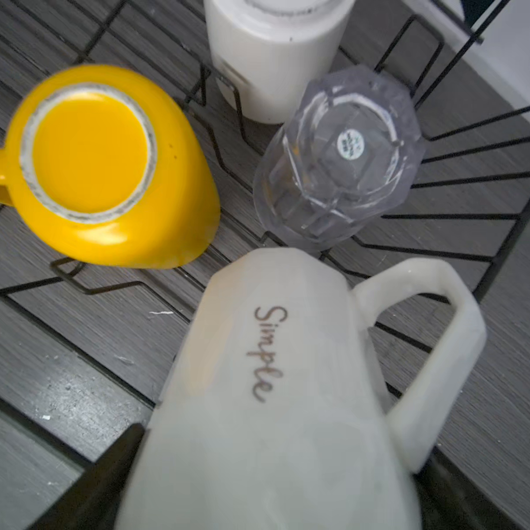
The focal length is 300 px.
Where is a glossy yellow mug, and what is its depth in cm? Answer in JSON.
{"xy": [99, 168], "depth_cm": 11.0}
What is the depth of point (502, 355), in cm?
26.4
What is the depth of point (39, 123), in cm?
10.9
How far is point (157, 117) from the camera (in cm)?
11.5
